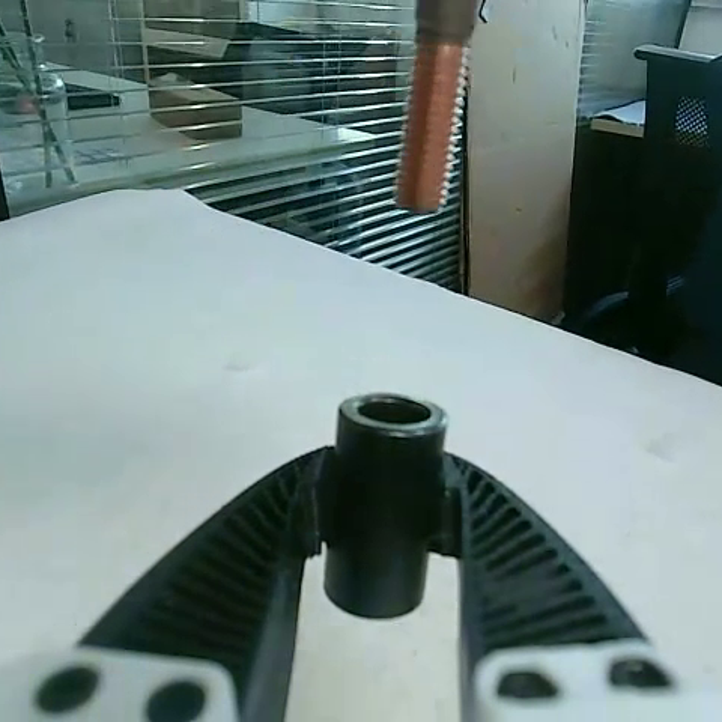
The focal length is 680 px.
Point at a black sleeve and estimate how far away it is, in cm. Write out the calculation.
Location: (387, 504)
Opposite edges: (362, 615), (402, 396)
Span in pixels = sqrt((402 - 362)^2 + (615 - 396)^2) = 223 px
Physical span: about 4.1 cm
Depth = focal length * physical span / span in pixels = 680 * 4.1 / 223 = 12.5 cm
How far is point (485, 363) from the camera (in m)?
0.457
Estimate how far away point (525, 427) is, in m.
0.384
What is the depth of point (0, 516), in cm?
30.7
